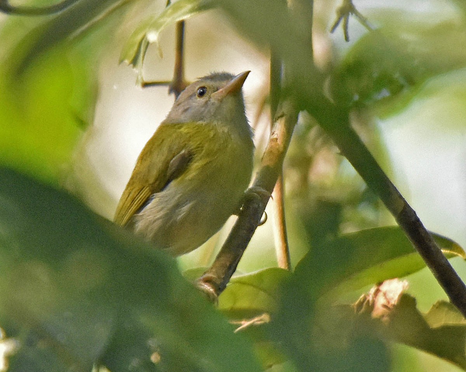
How far into the scene is the small bird @ [192, 167], counting from the camera (centimeters)?
Answer: 40.4 centimeters.
Am I right that the spot at [345, 137] is closer to the camera than the spot at [179, 212], or not? Yes or no?
Answer: Yes.
Camera distance of the spot at [0, 282] (centimeters)?
Answer: 18.8 centimeters.
Calculate the distance from the spot at [44, 195] to the small bird @ [192, 167]. Measure in centimeters.
Answer: 21.8 centimeters.
Tell me if the spot at [44, 195] is nearer to the camera than 9 centimeters. Yes or no?
Answer: No.
